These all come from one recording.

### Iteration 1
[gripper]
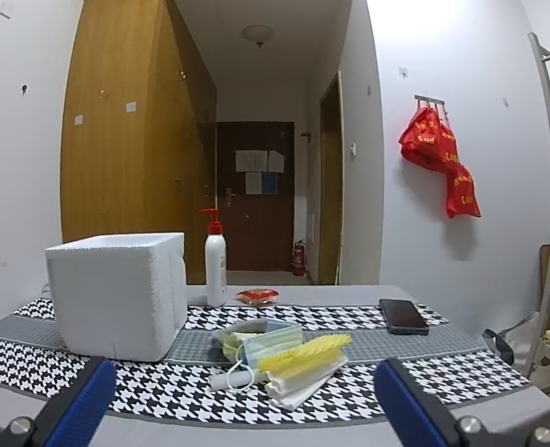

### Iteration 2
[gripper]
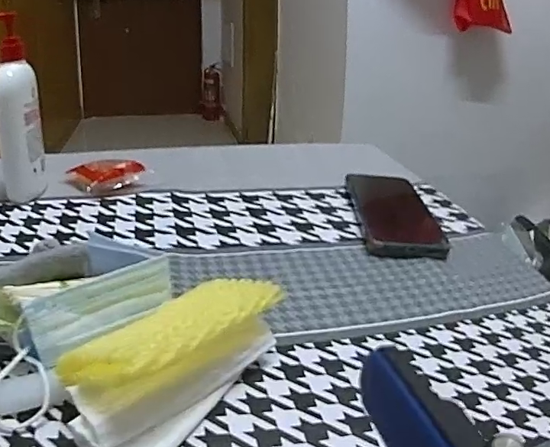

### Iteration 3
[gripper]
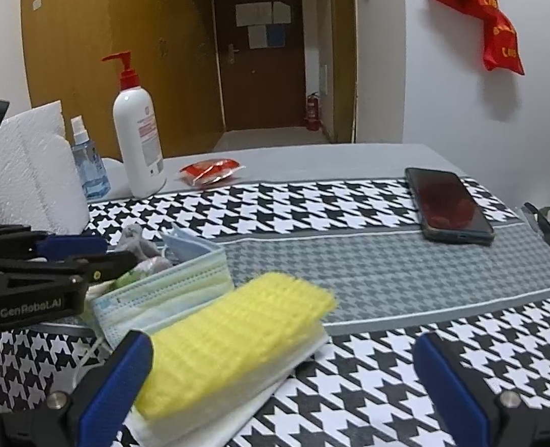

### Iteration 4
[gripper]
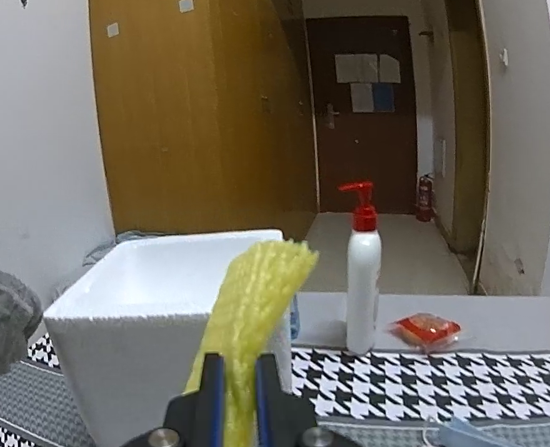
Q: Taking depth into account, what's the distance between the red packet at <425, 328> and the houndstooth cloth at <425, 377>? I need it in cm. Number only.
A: 7.4
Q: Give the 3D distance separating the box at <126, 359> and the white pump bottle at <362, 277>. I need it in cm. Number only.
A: 26.7
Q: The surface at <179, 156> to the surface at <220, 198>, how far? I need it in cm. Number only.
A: 24.7
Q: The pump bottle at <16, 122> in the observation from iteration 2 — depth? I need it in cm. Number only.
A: 40.0
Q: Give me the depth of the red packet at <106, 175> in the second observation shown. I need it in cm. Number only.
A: 46.0
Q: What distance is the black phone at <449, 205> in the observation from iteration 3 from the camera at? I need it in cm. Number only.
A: 29.8
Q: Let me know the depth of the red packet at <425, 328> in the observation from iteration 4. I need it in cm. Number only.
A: 44.0
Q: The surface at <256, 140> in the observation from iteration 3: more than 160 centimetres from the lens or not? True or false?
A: True.
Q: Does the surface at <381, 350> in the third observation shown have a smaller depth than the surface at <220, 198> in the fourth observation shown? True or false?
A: True.
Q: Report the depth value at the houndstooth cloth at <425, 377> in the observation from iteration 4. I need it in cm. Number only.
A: 38.2
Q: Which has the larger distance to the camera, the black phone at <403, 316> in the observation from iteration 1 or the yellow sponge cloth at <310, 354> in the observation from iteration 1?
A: black phone
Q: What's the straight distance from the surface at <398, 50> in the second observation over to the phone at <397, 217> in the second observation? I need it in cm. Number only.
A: 114.0
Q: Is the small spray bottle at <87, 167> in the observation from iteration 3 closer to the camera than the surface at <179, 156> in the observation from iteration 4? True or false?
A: True.
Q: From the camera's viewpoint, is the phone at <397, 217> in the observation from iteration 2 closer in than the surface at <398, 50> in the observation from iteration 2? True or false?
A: True.
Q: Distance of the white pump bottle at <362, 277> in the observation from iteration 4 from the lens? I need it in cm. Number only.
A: 41.1
